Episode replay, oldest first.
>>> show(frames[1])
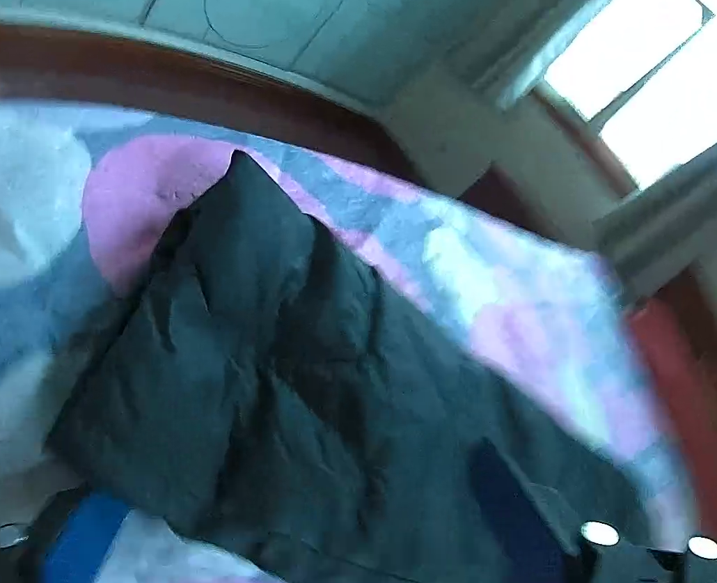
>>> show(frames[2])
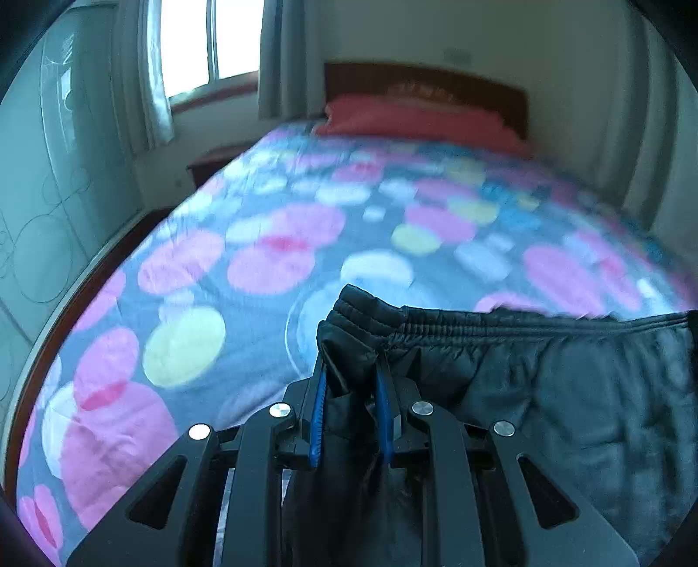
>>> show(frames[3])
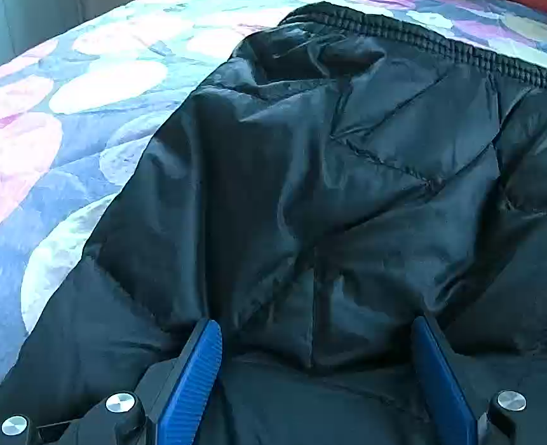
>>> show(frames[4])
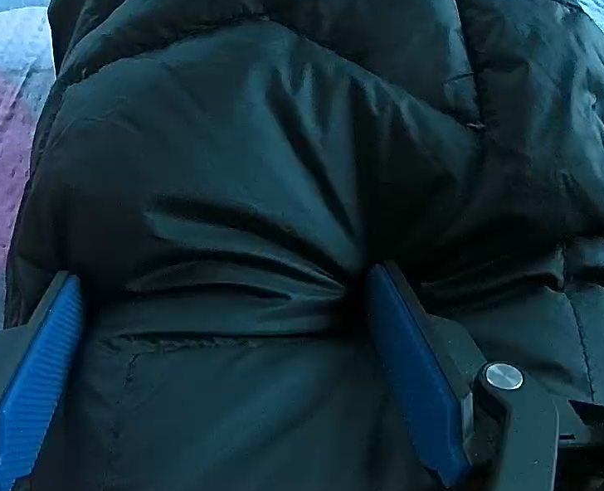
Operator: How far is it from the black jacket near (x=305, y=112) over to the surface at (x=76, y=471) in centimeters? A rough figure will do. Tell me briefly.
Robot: I get 9 cm.
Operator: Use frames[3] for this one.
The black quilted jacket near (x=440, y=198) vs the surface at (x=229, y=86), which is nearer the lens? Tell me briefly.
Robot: It looks like the black quilted jacket near (x=440, y=198) is nearer.
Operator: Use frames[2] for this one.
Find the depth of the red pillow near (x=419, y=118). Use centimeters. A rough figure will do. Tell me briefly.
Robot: Depth: 94 cm.
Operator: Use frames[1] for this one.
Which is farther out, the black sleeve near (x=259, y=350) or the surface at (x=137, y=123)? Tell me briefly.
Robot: It would be the surface at (x=137, y=123).
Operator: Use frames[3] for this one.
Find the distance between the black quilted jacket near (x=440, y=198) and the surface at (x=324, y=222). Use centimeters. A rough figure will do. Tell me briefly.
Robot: They're about 4 cm apart.
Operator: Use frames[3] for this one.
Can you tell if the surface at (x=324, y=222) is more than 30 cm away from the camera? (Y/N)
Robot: N
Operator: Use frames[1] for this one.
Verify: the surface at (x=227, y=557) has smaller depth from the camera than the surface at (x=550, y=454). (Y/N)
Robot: Y
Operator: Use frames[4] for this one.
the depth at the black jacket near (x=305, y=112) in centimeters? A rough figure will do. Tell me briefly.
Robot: About 11 cm from the camera.
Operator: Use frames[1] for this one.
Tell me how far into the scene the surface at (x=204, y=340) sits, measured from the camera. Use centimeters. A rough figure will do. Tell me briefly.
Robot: Its depth is about 11 cm.
